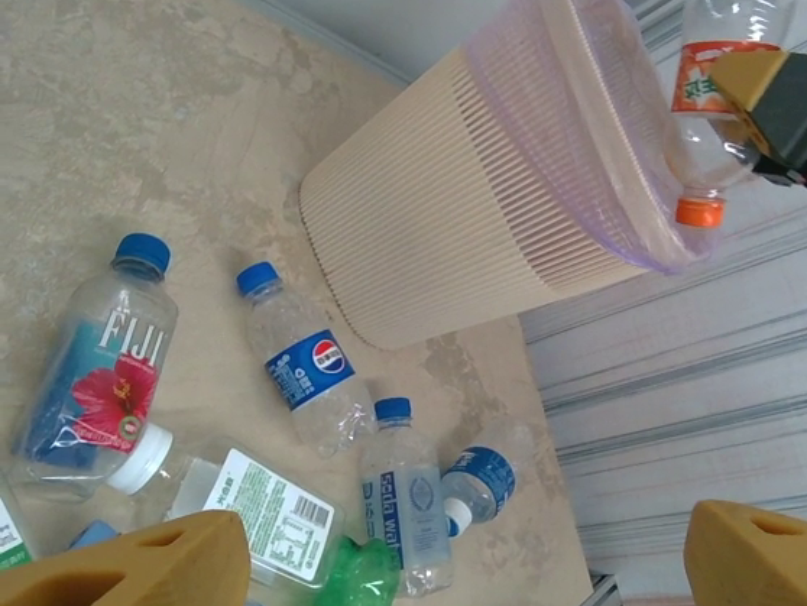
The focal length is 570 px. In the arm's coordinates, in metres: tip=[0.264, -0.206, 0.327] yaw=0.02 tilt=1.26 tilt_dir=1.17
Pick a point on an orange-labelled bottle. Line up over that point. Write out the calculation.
Orange-labelled bottle: at (707, 81)
Where the gripper would land: left of the image
Gap right in the image ≈ 0.178 m
Gap up in the image ≈ 0.296 m
Image right, in the arm's axes = (cos(yaw), sin(yaw)) = (cos(0.02), sin(0.02)) = (1.000, 0.020)
Image up, in the arm's axes = (-sin(yaw), cos(yaw)) = (-0.020, 1.000)
Move = gap right × image right + gap up × image up = 0.178 × (1.000, 0.020) + 0.296 × (-0.020, 1.000) = (0.172, 0.300) m
New position = tip + move = (0.264, -0.206) + (0.172, 0.300) = (0.436, 0.094) m
Length of the move = √(0.172² + 0.300²) = 0.346 m
Lined up before the move (within 0.02 m)? 0.346 ≥ 0.02, so no
